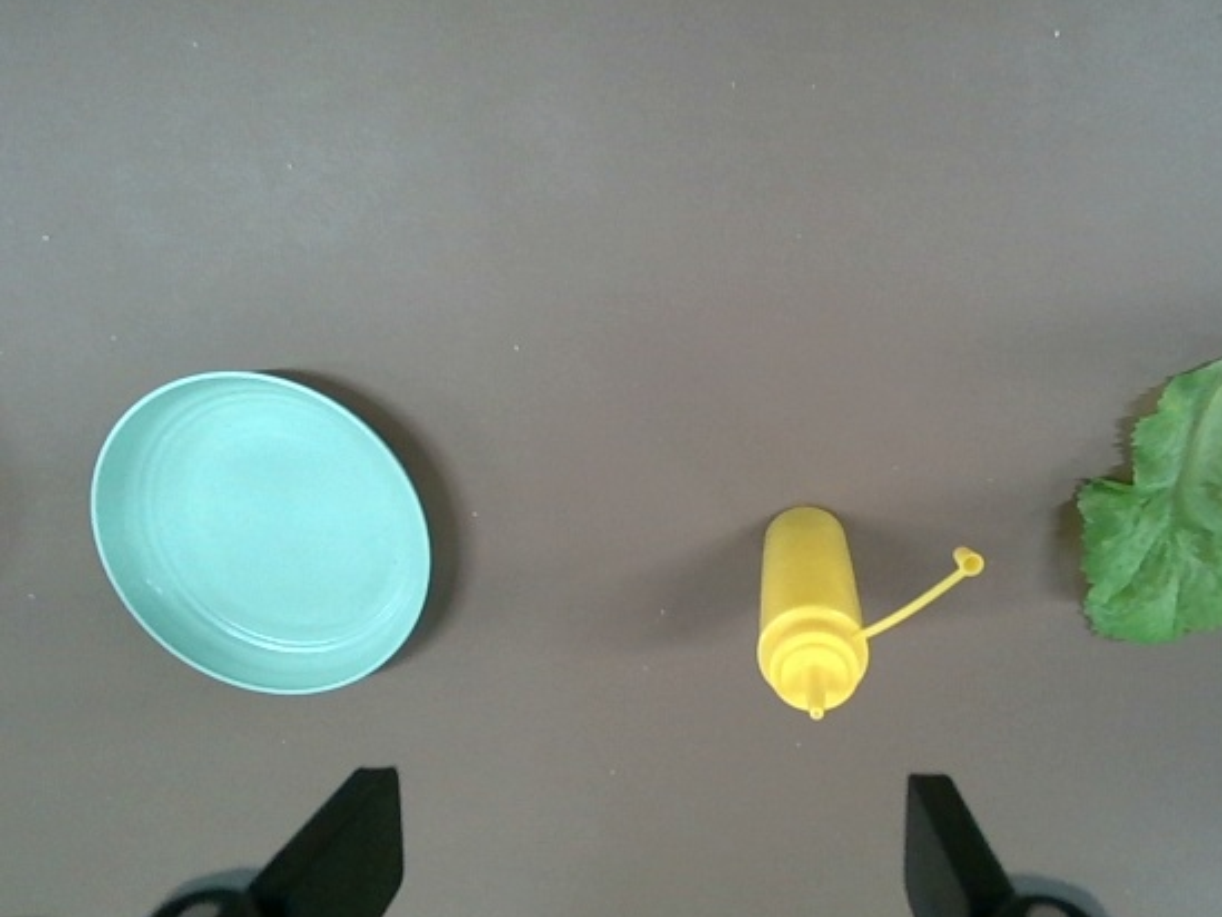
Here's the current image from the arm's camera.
Seen from the wrist camera, is moving the leaf at (1180,541) toward the yellow squeeze bottle at (813,648) a move to the right or to the left?
Answer:
left
With the mint green plate at (259,526) as the goal, is the required motion of the yellow squeeze bottle at (813,648) to the left or to the right in the image?
Answer:
left
I'm curious, is the mint green plate at (259,526) narrower than 0.3 metres?
Answer:
yep
